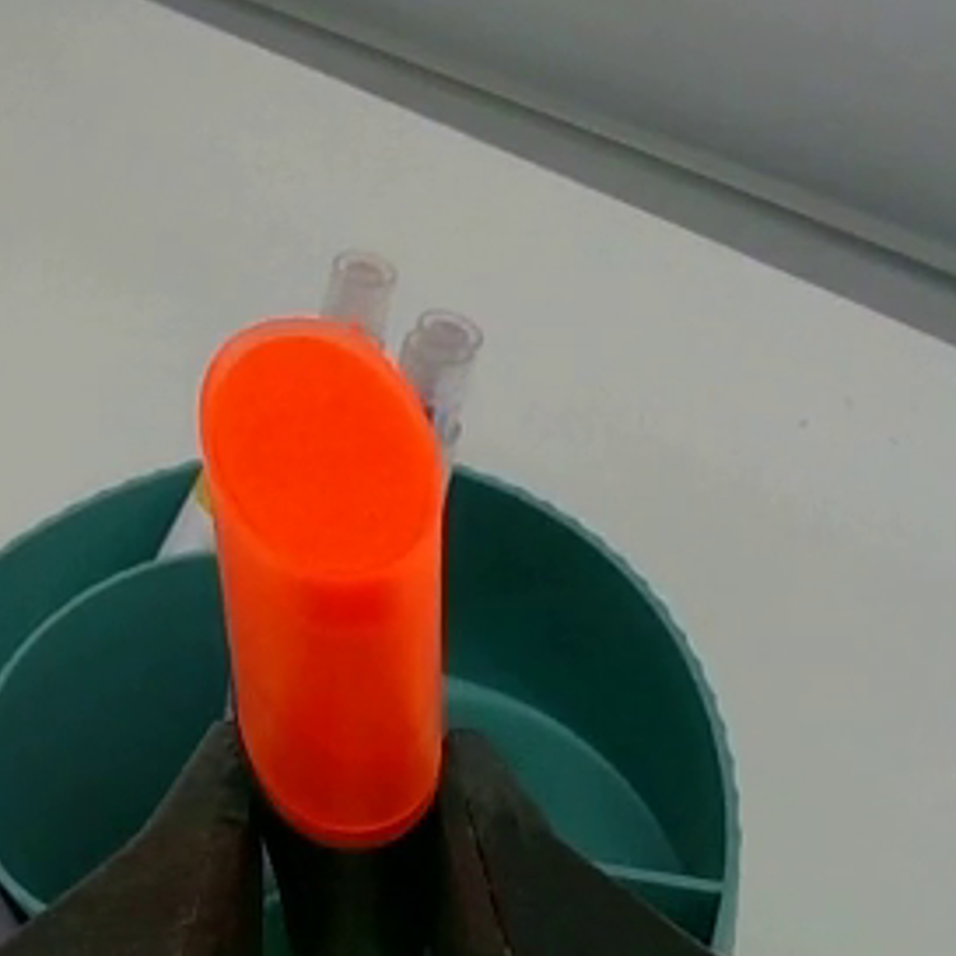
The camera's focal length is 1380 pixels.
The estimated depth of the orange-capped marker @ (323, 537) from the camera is 9 cm.
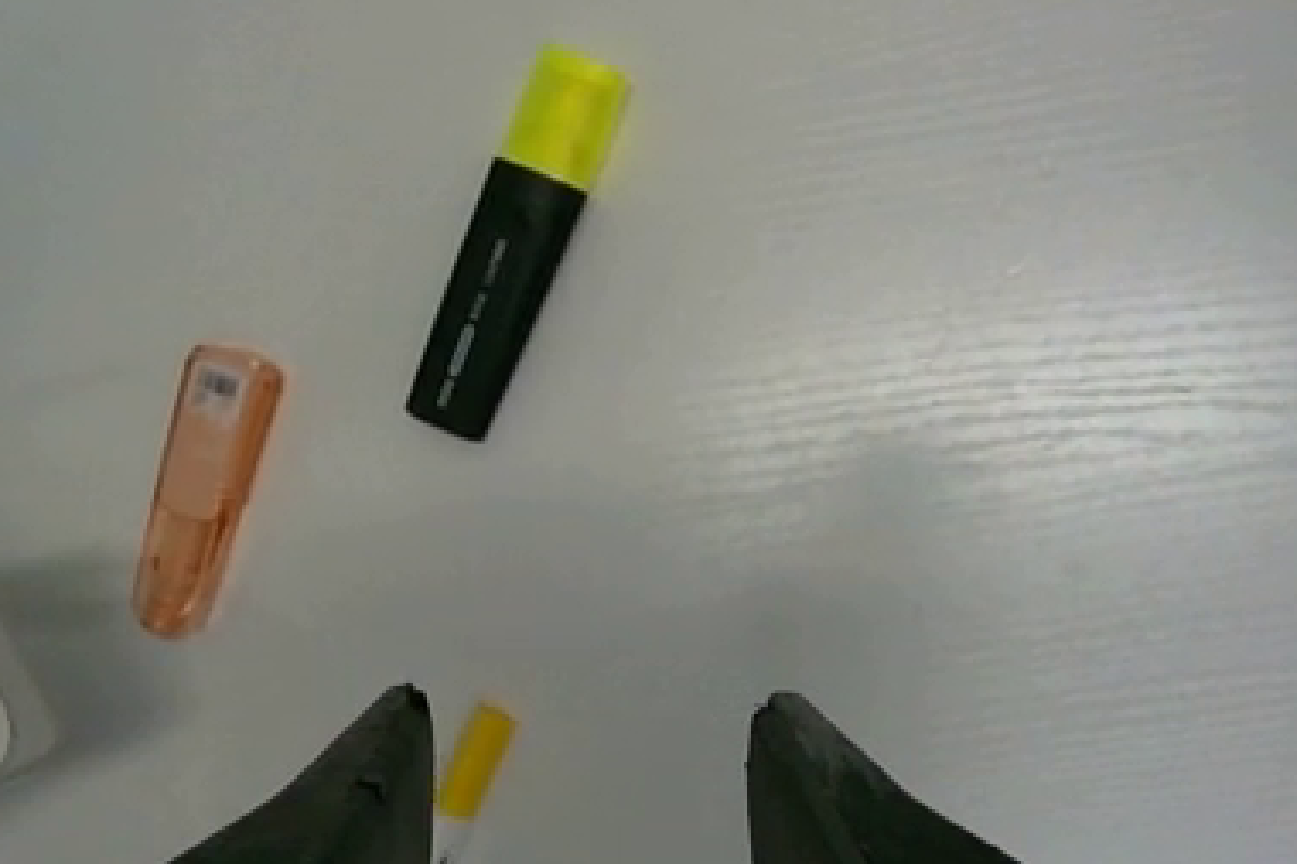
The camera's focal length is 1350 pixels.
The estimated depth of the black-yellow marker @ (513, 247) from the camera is 35 cm.
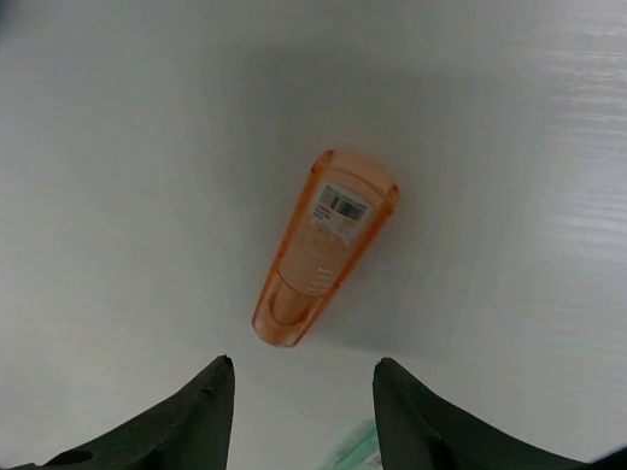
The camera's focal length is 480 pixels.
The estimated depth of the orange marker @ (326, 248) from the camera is 15 cm.
